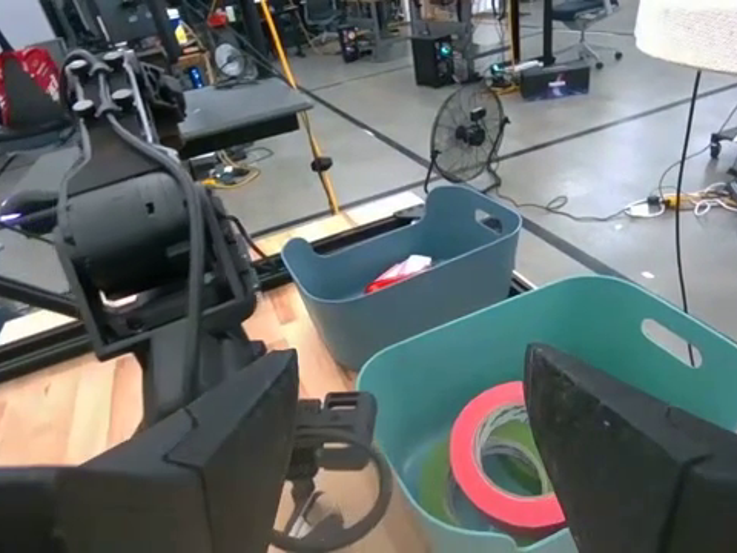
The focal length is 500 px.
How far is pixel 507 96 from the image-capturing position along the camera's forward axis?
4427mm

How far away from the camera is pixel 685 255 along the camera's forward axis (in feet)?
6.780

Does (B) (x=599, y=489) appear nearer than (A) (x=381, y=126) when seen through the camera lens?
Yes

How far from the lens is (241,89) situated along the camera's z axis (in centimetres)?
147.0

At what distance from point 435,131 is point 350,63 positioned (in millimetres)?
4238

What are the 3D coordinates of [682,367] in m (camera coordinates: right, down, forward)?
(0.267, 0.078, 0.419)

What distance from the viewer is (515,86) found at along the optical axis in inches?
173.63

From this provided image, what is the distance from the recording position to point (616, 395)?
7.8cm

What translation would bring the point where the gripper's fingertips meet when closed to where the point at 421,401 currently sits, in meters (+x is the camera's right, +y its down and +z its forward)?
(0.039, 0.099, 0.359)

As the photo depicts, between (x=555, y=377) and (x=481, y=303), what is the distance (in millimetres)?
524

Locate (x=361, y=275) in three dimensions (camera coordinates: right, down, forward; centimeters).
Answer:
(-1.0, -0.1, 71.0)

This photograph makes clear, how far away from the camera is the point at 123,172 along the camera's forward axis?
0.856ft

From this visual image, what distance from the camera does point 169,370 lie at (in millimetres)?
222

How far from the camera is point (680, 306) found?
1.810m

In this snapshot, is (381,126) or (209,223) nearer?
(209,223)

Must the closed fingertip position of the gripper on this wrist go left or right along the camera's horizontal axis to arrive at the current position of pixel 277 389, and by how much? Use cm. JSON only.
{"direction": "left", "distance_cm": 2.6}

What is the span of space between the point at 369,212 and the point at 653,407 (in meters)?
0.881

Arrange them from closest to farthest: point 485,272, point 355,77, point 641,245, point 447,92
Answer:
1. point 485,272
2. point 641,245
3. point 447,92
4. point 355,77

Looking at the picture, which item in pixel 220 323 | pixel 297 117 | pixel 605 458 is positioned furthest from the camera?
pixel 297 117

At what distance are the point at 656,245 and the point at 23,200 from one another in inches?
90.55

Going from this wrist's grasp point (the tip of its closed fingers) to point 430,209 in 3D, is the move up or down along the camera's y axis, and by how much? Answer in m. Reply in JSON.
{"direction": "up", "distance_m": 0.115}

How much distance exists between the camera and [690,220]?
2.280 metres

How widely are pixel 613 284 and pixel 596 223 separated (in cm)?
215.3

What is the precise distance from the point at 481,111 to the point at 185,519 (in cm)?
302.1

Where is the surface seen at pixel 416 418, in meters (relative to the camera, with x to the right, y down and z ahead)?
(0.046, 0.135, 0.471)

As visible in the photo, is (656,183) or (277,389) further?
(656,183)

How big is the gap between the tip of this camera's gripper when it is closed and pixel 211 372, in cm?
15.1
